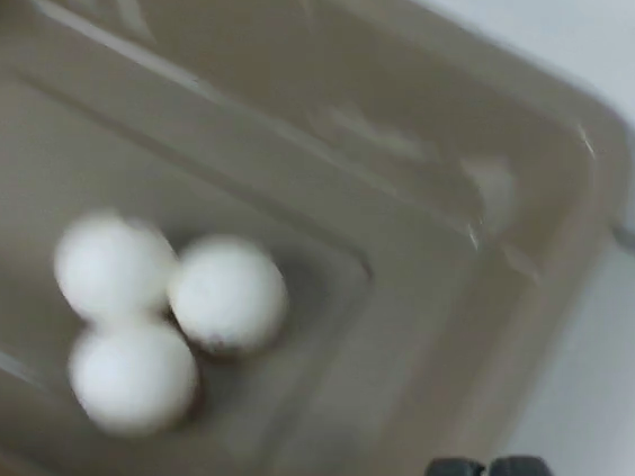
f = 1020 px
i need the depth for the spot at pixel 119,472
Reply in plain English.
Depth: 36.8 cm.
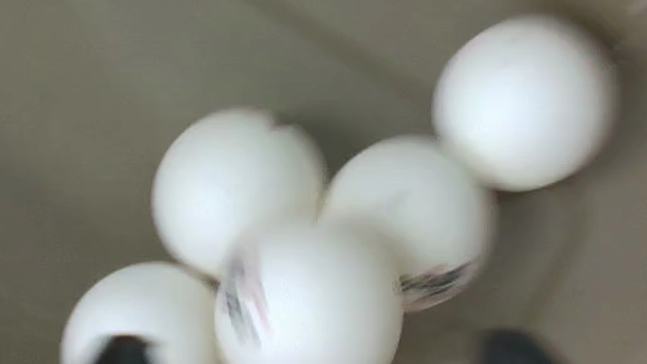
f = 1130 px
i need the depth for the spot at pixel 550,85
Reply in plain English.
Depth: 27.8 cm.
